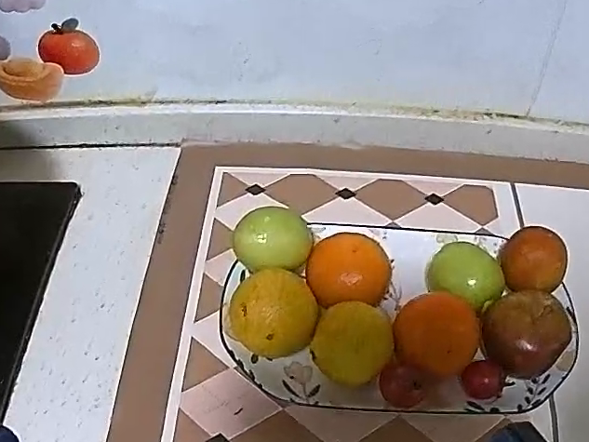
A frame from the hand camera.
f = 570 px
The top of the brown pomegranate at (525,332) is 0.06 meters above the countertop.
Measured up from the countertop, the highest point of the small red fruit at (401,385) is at 0.05 meters.
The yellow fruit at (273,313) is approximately 0.06 meters in width.
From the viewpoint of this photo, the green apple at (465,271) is 0.39 meters away.
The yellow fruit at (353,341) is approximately 0.05 meters in width.
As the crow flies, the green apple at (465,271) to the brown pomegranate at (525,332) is 0.06 meters.
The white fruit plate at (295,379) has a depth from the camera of 0.40 meters.
